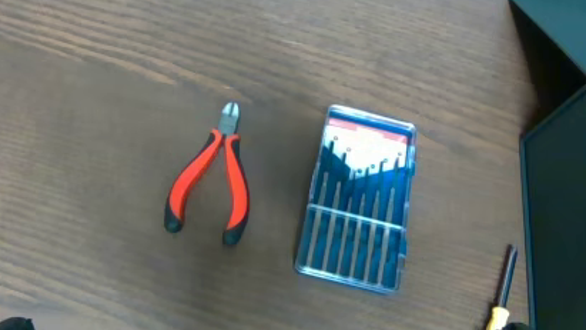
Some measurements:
> Width across the bit case, please. Answer in mm. Digits only.
72
> What's the depth to the pliers (mm)? Digits only.
327
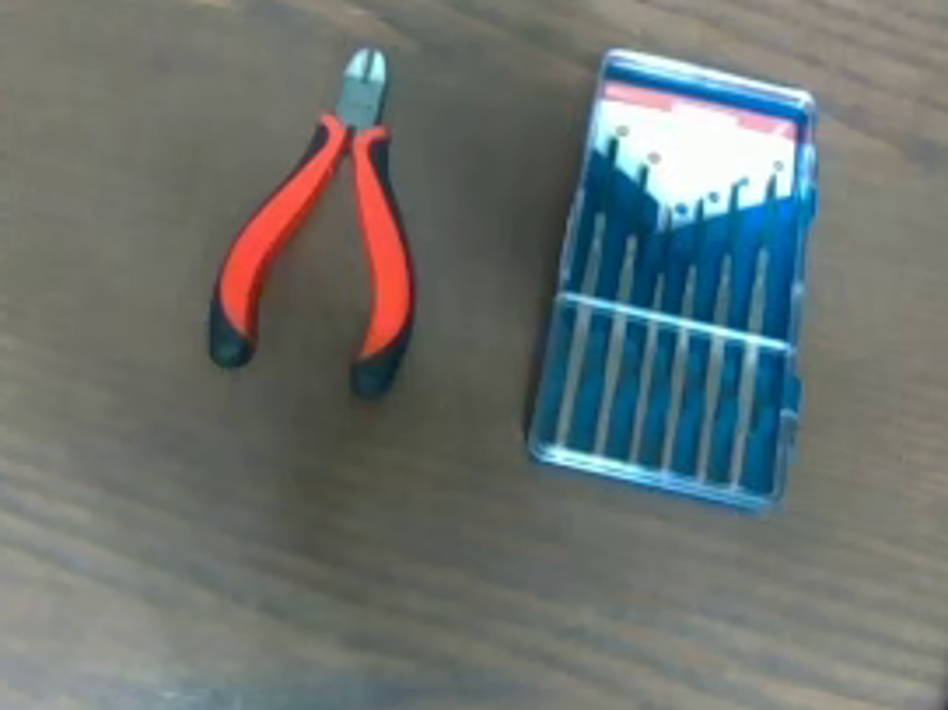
> Width across the blue-and-white bit case, please. Answer in mm. Digits only.
73
> What's the depth to the blue-and-white bit case (mm)? Digits only.
334
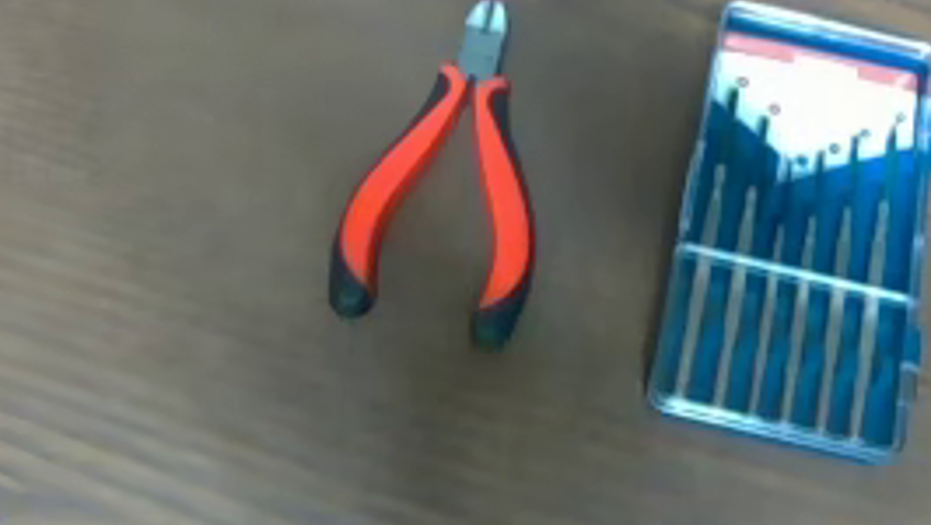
> What's the depth to the bit case (mm)? Digits only.
334
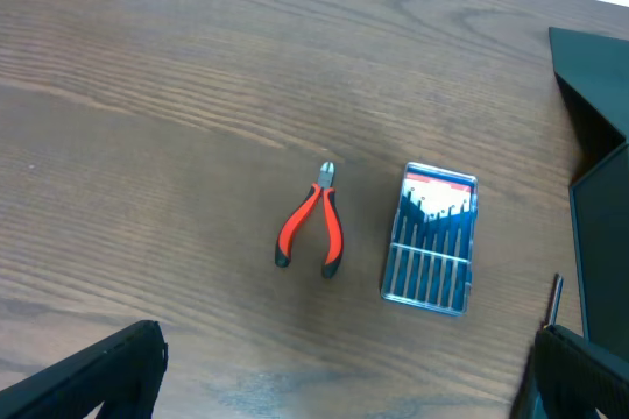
> What's the depth to the blue-and-white ribbed plastic bit case (mm)? Digits only.
334
